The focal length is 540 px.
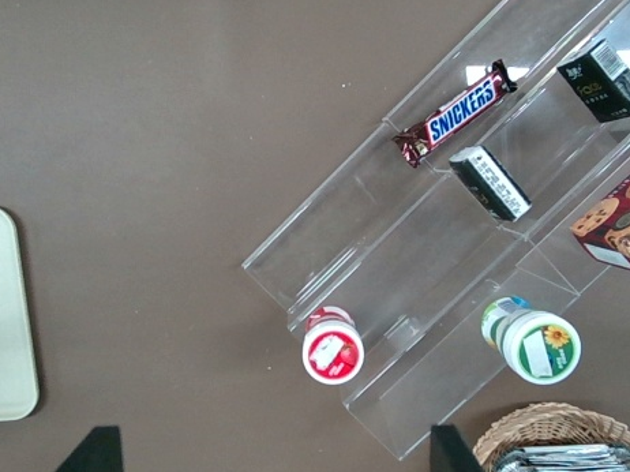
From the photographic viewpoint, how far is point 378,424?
60.5 cm

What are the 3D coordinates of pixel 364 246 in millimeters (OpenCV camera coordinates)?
(57, 12, 621)

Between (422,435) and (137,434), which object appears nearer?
(422,435)

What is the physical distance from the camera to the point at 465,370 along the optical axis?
0.545 meters

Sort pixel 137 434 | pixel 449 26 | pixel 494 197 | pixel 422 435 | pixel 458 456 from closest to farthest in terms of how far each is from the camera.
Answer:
pixel 458 456 < pixel 494 197 < pixel 422 435 < pixel 449 26 < pixel 137 434

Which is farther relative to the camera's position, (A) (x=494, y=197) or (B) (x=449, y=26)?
(B) (x=449, y=26)

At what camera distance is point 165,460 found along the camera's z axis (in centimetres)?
64.8

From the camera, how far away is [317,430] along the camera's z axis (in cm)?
64.3

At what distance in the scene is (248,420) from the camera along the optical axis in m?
0.643

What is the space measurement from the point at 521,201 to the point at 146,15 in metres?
0.445

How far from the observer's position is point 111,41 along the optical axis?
23.96 inches

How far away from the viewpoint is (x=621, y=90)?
0.456 metres

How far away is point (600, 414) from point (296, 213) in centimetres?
41.2

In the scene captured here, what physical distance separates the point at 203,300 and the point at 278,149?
0.646 ft

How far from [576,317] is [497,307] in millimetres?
248

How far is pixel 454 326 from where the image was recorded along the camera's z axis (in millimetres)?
604

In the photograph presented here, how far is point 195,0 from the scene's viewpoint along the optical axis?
1.979 ft

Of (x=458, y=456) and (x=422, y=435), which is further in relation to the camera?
(x=422, y=435)

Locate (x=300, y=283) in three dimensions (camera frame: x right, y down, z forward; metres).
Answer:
(-0.017, 0.055, 0.628)

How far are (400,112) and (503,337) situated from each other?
11.86 inches

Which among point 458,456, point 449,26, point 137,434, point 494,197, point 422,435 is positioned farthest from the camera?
point 137,434

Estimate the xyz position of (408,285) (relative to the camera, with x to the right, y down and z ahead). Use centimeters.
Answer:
(10.8, 5.8, 62.6)

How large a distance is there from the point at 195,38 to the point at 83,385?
1.393 feet
